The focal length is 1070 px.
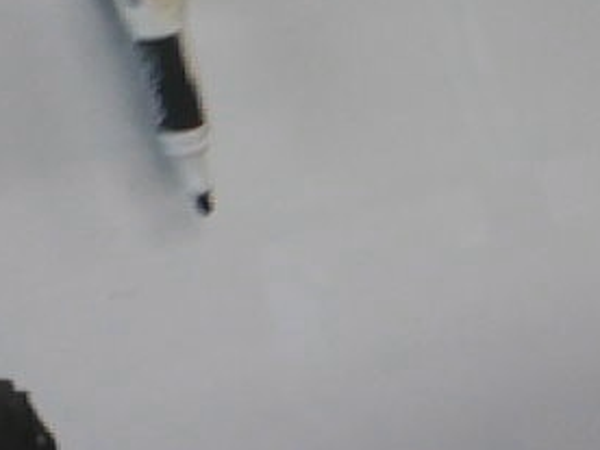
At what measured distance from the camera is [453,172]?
1.166ft

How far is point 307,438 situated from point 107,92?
15.1cm

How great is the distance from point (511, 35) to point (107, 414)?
0.605 ft

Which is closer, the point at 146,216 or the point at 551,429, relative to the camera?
the point at 146,216

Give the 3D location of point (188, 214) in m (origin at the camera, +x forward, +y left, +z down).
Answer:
(0.341, 0.035, -0.003)

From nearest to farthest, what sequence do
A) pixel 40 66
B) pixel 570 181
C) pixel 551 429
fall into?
1. pixel 40 66
2. pixel 570 181
3. pixel 551 429

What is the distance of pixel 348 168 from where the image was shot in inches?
13.63

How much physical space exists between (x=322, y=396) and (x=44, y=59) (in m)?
0.156

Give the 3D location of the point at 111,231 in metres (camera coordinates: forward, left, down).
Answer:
(0.338, 0.059, 0.002)

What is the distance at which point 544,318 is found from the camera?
0.391m

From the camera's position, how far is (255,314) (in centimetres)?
36.4

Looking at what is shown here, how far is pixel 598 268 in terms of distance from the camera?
1.267ft

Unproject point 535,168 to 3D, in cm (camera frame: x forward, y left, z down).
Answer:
(36.1, -8.0, -1.9)

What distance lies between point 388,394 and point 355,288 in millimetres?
49

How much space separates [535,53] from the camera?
342 mm

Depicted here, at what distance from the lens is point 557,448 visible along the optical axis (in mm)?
424

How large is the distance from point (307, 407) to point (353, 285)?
0.052 m

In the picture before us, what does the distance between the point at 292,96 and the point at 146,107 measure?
0.146 feet

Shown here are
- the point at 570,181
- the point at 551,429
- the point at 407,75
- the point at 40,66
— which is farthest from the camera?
the point at 551,429

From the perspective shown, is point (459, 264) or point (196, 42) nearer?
point (196, 42)

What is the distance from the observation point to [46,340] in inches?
13.78

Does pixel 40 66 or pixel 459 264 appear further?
pixel 459 264

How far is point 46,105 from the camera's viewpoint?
0.316 m
